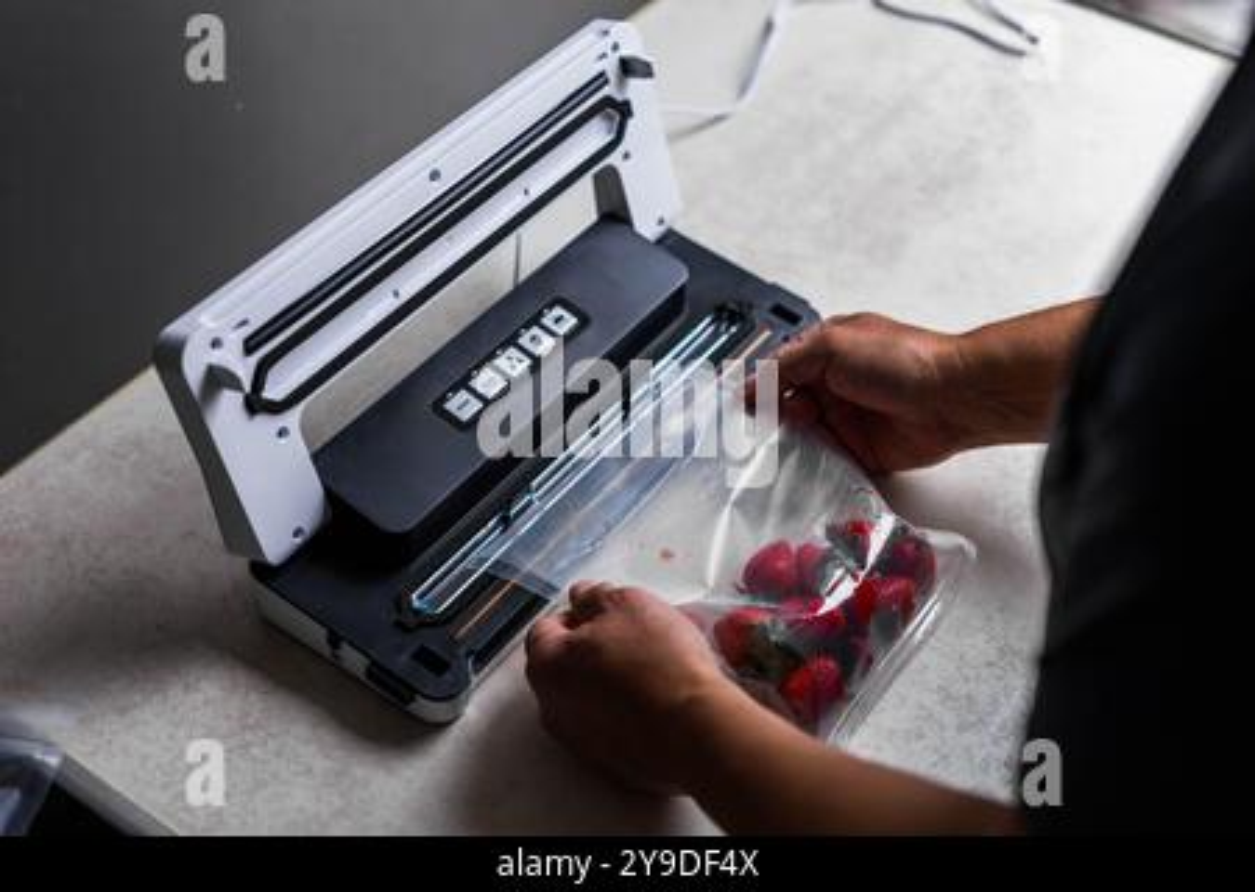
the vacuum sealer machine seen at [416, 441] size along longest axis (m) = 0.36
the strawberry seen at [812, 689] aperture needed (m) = 0.03
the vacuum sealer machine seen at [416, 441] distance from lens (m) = 1.46
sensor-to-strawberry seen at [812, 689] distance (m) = 1.40
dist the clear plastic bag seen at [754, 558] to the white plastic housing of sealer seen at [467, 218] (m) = 0.25
